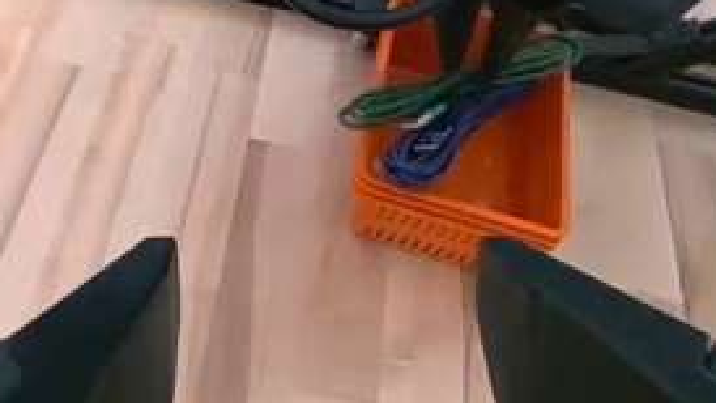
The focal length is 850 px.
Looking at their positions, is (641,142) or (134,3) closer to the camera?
(134,3)

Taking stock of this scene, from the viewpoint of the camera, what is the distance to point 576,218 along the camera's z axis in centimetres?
55.7

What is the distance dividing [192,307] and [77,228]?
0.08 metres

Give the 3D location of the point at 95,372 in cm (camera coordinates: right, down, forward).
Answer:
(-2.2, 1.4, 6.8)

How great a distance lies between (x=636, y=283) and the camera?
1.775ft

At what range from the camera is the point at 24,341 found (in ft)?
0.24

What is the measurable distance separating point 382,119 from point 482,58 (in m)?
0.07

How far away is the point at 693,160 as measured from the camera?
61.4 centimetres

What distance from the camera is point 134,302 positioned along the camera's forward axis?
0.08 metres

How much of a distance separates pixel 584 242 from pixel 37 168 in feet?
1.09

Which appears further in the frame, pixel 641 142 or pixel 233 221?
pixel 641 142

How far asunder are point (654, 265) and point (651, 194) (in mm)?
56

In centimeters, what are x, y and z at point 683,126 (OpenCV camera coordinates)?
(23.0, -5.5, 63.2)

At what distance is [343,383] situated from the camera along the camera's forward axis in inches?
17.70

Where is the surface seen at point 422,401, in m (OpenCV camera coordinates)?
(0.032, 0.103, 0.457)

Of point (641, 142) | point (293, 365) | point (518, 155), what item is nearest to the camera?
point (293, 365)

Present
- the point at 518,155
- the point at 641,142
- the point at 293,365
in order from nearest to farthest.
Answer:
the point at 293,365 → the point at 518,155 → the point at 641,142

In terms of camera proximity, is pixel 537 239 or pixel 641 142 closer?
pixel 537 239

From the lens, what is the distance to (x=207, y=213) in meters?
0.48

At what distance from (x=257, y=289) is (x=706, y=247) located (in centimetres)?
29.8

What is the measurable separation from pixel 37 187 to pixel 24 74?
0.273 feet

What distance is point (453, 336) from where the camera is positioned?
19.07 inches

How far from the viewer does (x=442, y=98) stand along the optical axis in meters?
0.45
